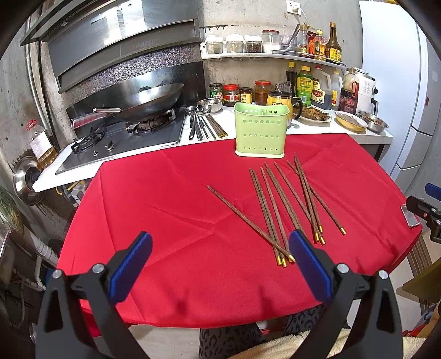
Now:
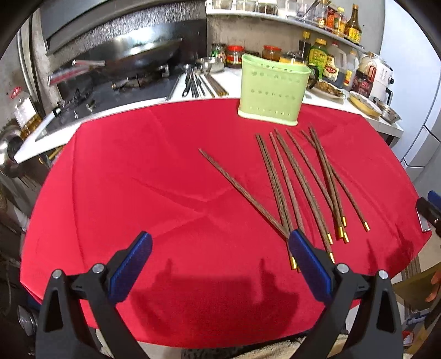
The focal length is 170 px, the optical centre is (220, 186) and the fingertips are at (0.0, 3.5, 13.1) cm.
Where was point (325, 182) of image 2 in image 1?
[305, 201]
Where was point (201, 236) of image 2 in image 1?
[211, 248]
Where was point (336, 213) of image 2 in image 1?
[313, 223]
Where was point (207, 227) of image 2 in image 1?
[215, 241]
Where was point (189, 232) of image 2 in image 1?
[201, 246]
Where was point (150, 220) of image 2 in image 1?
[170, 238]
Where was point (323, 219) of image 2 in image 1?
[302, 229]
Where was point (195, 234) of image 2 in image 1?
[206, 247]
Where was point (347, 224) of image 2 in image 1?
[323, 231]
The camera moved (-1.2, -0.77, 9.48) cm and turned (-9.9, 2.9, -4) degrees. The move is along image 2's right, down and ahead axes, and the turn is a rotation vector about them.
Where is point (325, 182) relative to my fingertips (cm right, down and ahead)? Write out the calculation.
Same point in image 1: (305, 201)
Lens distortion: too large to triangulate
Depth by eye ≈ 25.0 cm
Right of the camera ≈ 17.9 cm
Down from the camera ≈ -0.5 cm
From the fingertips = (right, down, depth) - fingertips = (17.9, -0.5, 25.0) - (0.0, 3.5, 13.1) = (17.9, -4.0, 11.9) cm
If I closed now, would that point be between the fingertips? no
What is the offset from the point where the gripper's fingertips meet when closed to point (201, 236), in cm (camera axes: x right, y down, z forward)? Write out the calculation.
Same point in image 1: (211, 248)
Lens distortion: too large to triangulate
Depth by eye ≈ 20.1 cm
Right of the camera ≈ -2.3 cm
Down from the camera ≈ 6.1 cm
From the fingertips = (right, down, depth) - fingertips = (-2.3, 6.1, 20.1) - (0.0, 3.5, 13.1) = (-2.3, 2.6, 7.0) cm
If I closed now, would that point be between the fingertips? no
